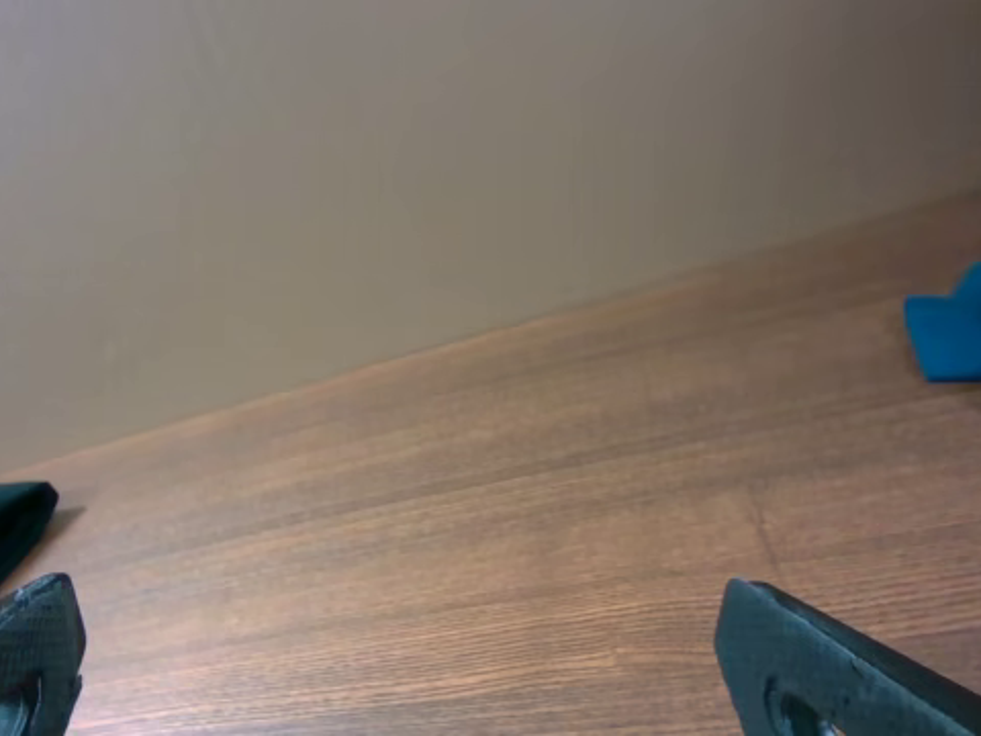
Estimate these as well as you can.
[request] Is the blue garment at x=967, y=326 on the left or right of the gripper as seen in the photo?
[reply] right
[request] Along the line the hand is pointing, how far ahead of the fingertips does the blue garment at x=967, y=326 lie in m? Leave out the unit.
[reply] 0.280
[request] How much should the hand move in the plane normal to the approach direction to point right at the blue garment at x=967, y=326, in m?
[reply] 0.313 right; 0.063 down
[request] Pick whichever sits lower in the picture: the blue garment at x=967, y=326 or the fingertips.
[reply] the fingertips
